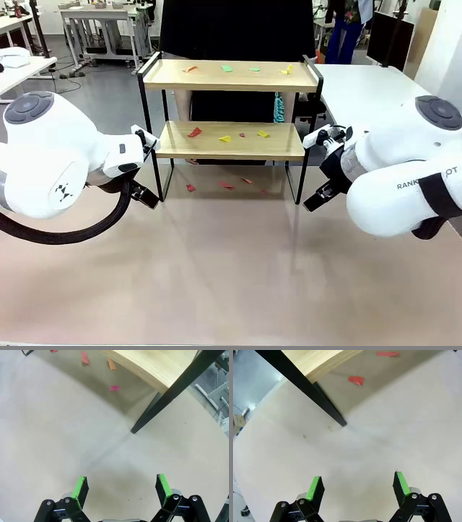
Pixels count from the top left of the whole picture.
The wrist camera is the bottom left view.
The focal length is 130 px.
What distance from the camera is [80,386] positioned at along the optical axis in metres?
0.276

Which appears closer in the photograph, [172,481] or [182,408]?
[172,481]

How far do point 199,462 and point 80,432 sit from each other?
29.7 cm

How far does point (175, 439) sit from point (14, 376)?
464 millimetres

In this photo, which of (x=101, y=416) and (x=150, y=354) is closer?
(x=150, y=354)

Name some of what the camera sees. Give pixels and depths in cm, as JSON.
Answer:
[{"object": "leg", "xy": [168, 396], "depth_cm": 11.7}]

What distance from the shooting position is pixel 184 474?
0.881ft

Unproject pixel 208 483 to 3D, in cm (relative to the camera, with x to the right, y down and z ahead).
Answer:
(26.0, 12.4, 27.3)

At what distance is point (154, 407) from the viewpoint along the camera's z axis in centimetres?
14.8

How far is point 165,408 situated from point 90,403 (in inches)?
6.91

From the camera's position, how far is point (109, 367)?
0.293 metres

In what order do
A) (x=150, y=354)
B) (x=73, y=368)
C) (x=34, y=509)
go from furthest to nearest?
(x=73, y=368) → (x=34, y=509) → (x=150, y=354)

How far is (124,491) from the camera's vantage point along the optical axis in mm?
248

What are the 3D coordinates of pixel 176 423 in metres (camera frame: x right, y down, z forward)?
(0.151, -0.037, 0.287)

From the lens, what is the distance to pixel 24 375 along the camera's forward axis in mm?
265

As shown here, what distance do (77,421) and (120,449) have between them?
0.106 meters

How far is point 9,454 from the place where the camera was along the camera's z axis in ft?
0.755

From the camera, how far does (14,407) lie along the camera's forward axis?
0.249 m
